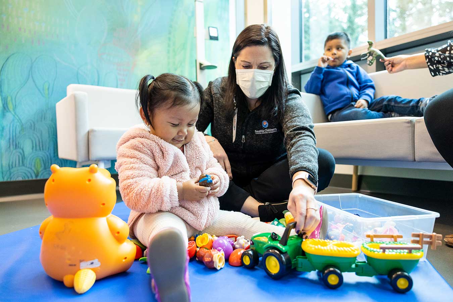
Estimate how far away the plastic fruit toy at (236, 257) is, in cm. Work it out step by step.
Edges: (238, 248), (234, 266)
Real span ≈ 4.6 cm
Apparent span = √((238 − 234)² + (266 − 248)²) = 18 px
Focal length ≈ 320 px
Depth = focal length × real span / apparent span = 320 × 4.6 / 18 = 81.8 cm
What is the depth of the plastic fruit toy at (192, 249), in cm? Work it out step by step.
Edges: (192, 240), (190, 259)
Real span ≈ 4.8 cm
Apparent span = √((192 − 190)² + (259 − 240)²) = 19 px
Depth = focal length × real span / apparent span = 320 × 4.8 / 19 = 80.8 cm
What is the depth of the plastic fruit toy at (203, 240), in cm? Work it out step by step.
Edges: (195, 241), (213, 241)
Real span ≈ 4.7 cm
Apparent span = 213 − 195 = 18 px
Depth = focal length × real span / apparent span = 320 × 4.7 / 18 = 83.6 cm
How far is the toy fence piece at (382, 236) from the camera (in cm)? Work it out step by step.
Edges: (366, 237), (402, 237)
Real span ≈ 8.0 cm
Apparent span = 402 − 366 = 36 px
Depth = focal length × real span / apparent span = 320 × 8.0 / 36 = 71.1 cm
